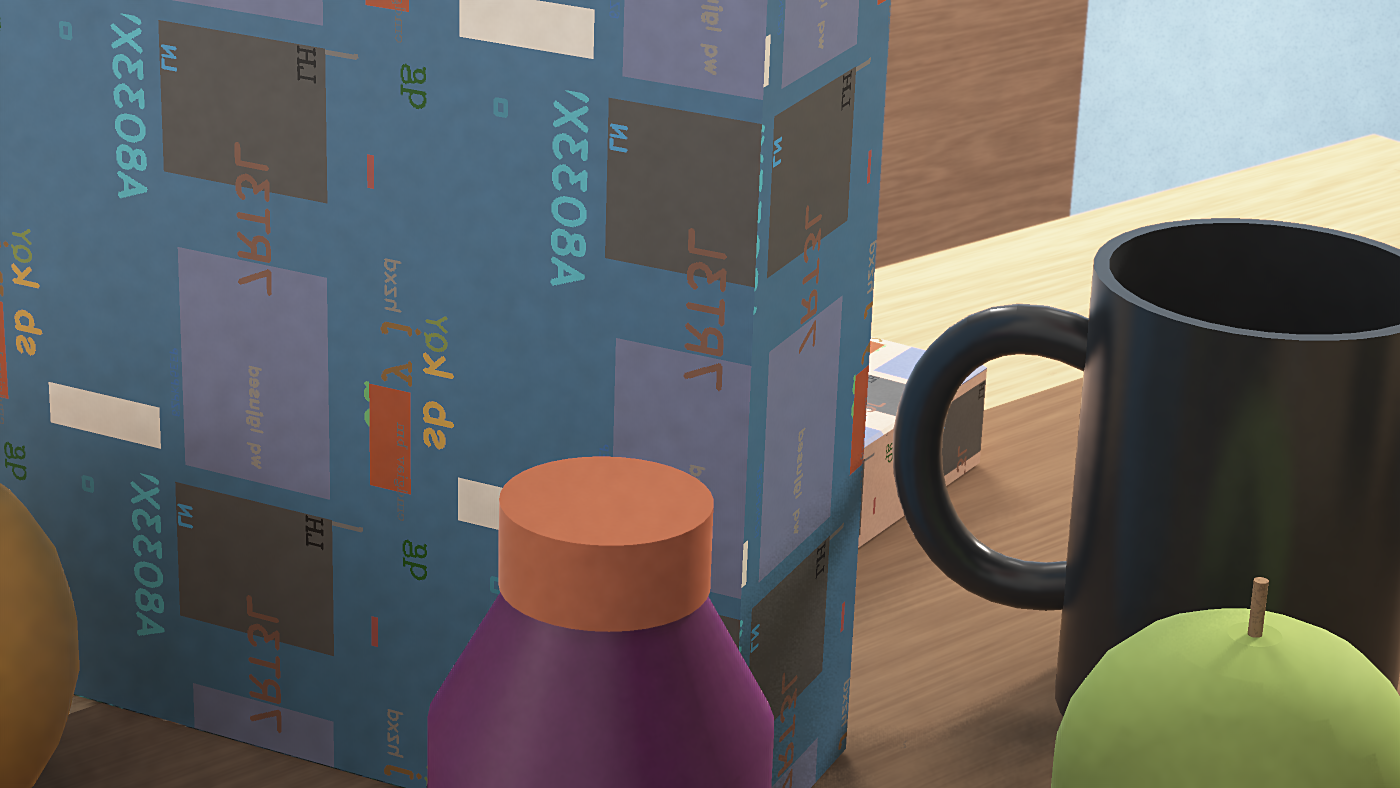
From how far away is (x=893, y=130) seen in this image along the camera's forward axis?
332.4 cm

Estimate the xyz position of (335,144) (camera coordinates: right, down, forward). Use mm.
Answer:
(-64, -44, 515)

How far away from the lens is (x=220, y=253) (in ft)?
1.75

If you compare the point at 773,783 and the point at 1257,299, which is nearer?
the point at 773,783

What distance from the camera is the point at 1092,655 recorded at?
578 millimetres

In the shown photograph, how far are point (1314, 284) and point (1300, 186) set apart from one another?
33.5 cm

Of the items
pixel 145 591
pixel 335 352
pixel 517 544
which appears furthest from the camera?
pixel 145 591

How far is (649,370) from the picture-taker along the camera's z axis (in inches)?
19.78

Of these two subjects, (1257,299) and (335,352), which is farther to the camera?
(1257,299)

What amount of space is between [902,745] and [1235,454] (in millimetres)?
91

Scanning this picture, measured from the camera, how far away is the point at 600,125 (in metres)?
0.49

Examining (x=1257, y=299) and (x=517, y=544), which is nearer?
(x=517, y=544)

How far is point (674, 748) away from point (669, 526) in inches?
1.20

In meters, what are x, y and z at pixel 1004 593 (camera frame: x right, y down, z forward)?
(0.061, 0.040, 0.595)

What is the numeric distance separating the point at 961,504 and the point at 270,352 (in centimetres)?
20.8

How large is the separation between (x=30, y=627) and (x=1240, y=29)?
3.39m

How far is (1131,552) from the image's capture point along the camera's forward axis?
1.846 ft

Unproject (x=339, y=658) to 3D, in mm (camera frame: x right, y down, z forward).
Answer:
(-68, 50, 554)

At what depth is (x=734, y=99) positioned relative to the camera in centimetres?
47.8

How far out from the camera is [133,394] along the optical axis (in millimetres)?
554

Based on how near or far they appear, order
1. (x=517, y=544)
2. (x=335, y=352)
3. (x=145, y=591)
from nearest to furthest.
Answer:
(x=517, y=544) → (x=335, y=352) → (x=145, y=591)

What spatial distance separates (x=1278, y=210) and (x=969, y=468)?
0.24 m

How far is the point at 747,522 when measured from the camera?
506 millimetres
